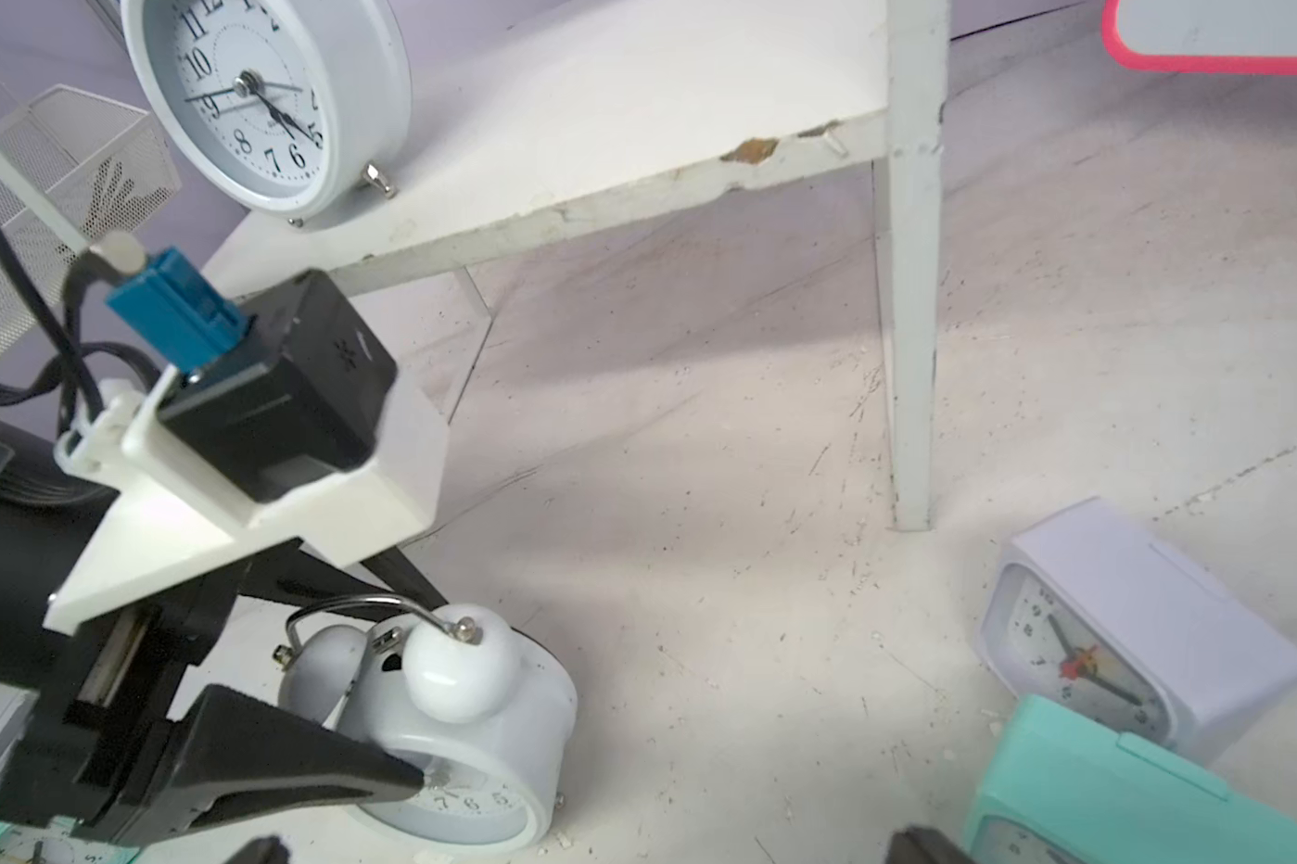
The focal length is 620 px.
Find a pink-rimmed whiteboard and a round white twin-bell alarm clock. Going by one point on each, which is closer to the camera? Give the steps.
Pink-rimmed whiteboard: at (1186, 19), depth ≈ 28.2 cm
Round white twin-bell alarm clock: at (444, 688), depth ≈ 18.3 cm
Depths: 18.3 < 28.2
Closer to the camera: round white twin-bell alarm clock
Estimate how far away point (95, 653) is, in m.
0.144
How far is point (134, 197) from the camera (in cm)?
55.1
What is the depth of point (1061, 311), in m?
0.297
